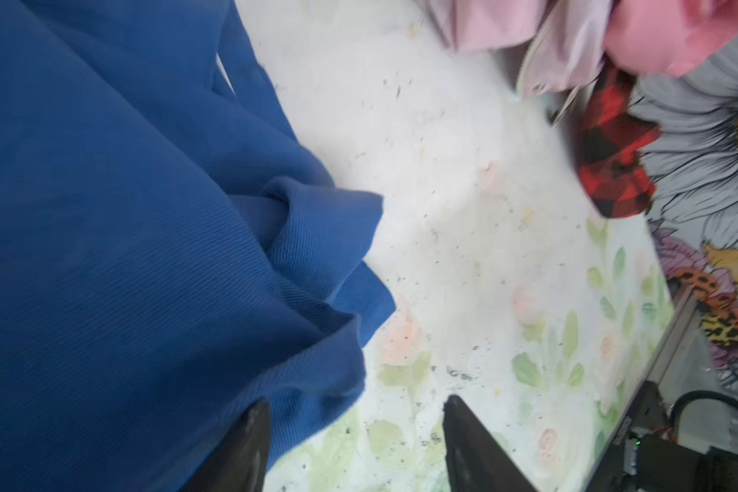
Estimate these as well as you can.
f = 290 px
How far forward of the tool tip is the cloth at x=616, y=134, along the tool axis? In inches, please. 11.2 inches
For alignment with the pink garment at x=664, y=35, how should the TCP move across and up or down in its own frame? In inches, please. right by 10.3 inches and up by 5.1 inches
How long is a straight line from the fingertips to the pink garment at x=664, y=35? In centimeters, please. 37.1 centimeters
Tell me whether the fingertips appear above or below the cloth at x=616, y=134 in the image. below
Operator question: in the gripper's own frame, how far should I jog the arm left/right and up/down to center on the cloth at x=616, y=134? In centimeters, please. right by 29.7 centimeters and up by 5.0 centimeters
